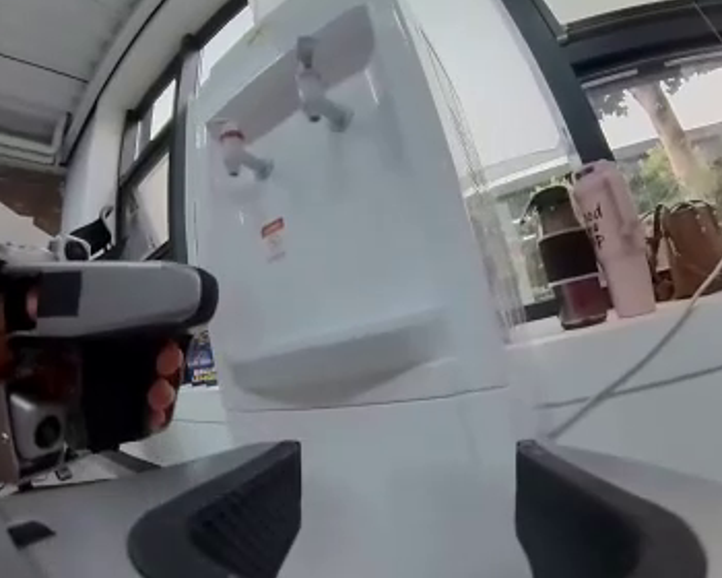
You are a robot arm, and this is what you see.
- pixel [632, 451] camera distance (m): 0.32
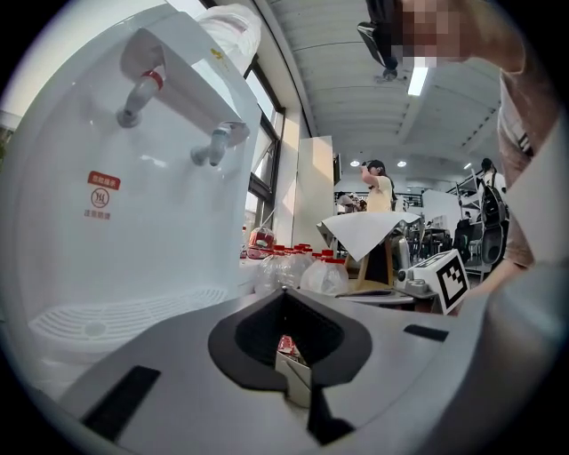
- pixel [401, 154] camera distance (m): 2.51
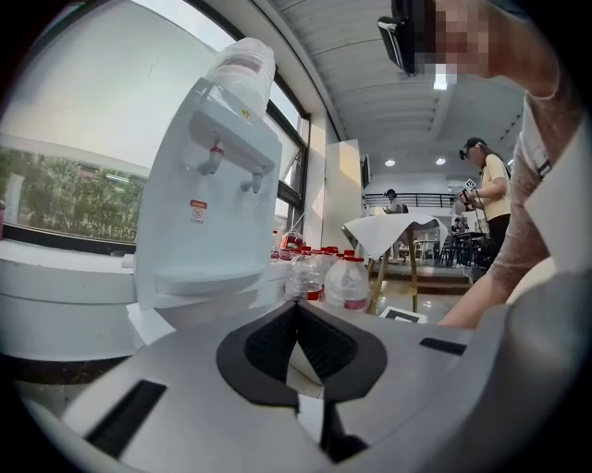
- pixel [290, 151] camera distance (m): 1.64
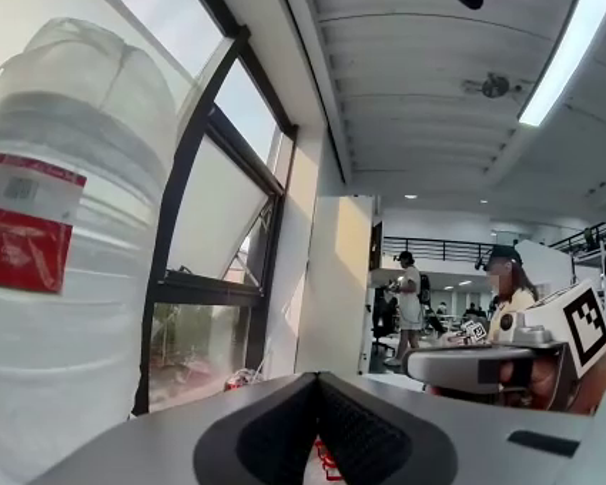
- pixel [297, 318] camera distance (m): 1.37
